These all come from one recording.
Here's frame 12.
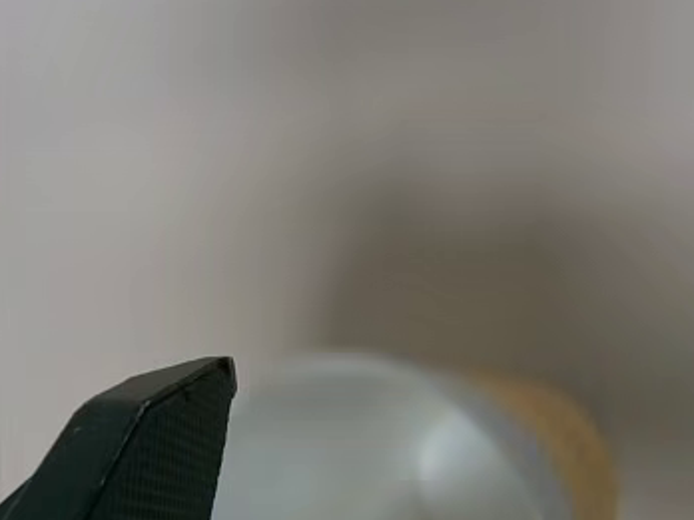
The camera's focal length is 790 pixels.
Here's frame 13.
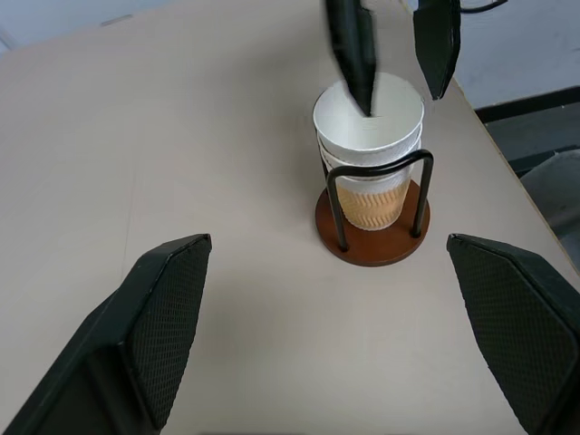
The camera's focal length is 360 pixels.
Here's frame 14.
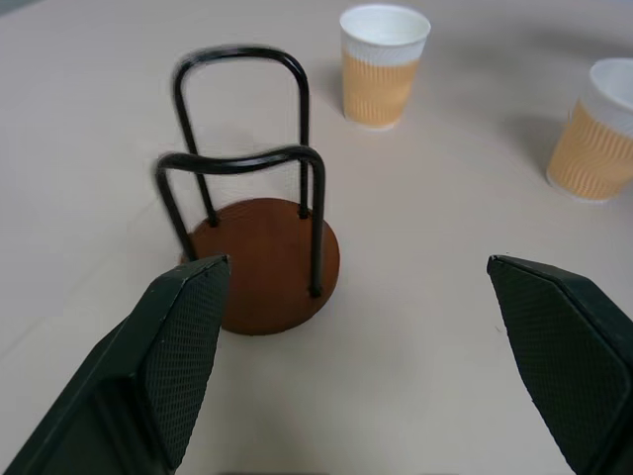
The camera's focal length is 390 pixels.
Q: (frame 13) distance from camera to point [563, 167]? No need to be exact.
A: 0.47 m.
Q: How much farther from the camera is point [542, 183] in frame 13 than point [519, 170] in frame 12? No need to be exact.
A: 0.28 m.
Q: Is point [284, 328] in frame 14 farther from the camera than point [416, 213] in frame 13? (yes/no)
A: No.
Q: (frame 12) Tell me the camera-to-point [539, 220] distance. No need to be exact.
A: 0.20 m.
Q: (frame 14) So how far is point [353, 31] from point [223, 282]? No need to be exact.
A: 0.30 m.
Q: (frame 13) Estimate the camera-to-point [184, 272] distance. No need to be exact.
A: 0.08 m.
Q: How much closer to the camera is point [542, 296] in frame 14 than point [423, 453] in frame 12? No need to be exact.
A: 0.11 m.
